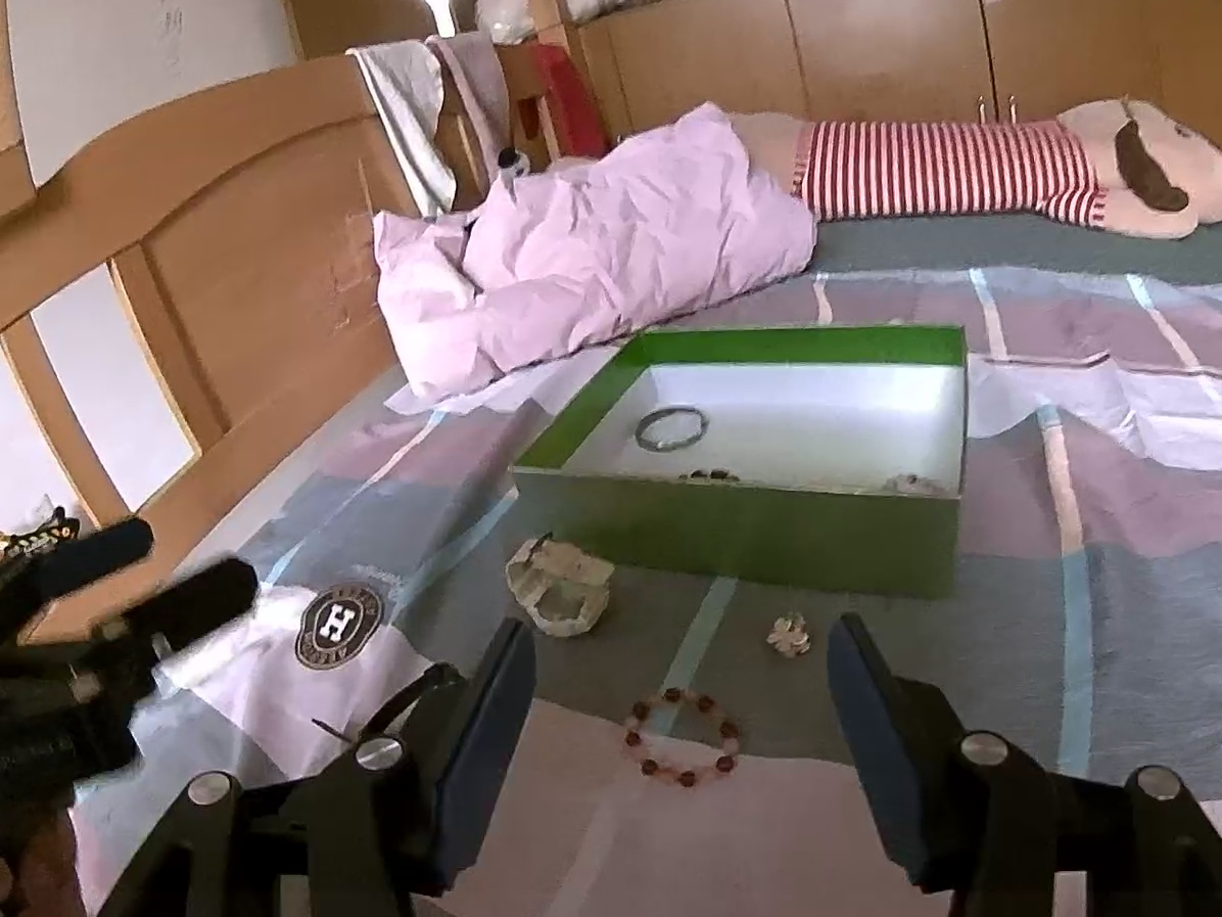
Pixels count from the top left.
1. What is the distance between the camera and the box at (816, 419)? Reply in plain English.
Along the camera's viewing axis, the box at (816, 419) is 19 in out.
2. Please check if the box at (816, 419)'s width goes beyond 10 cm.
Yes.
